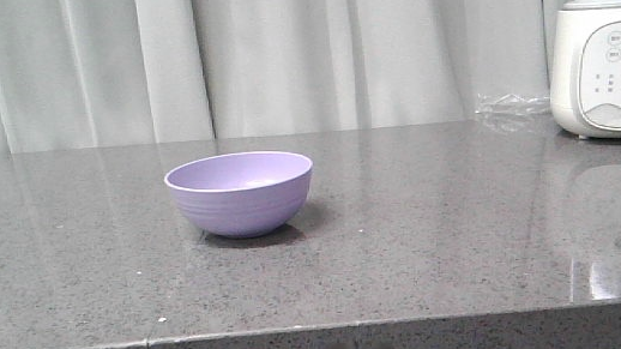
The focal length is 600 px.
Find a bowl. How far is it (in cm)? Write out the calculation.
Pixel: (237, 196)
Edge pixels: (172, 194), (306, 194)
Span in pixels = 306 − 172 = 134 px
Actual span ≈ 11.5 cm
Depth = focal length × actual span ÷ span in pixels = 600 × 11.5 ÷ 134 = 51.5 cm
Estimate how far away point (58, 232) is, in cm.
59.5
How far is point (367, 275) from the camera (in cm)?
45.9
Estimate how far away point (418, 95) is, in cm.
98.6
